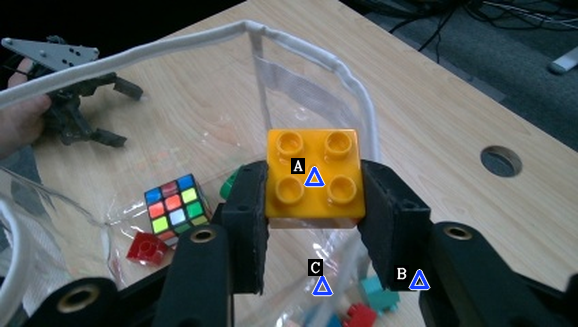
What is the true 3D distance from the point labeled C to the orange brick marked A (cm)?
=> Approximately 25.4cm.
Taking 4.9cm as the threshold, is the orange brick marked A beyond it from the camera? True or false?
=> True.
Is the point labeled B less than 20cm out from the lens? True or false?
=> True.
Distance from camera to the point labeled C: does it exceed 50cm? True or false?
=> False.
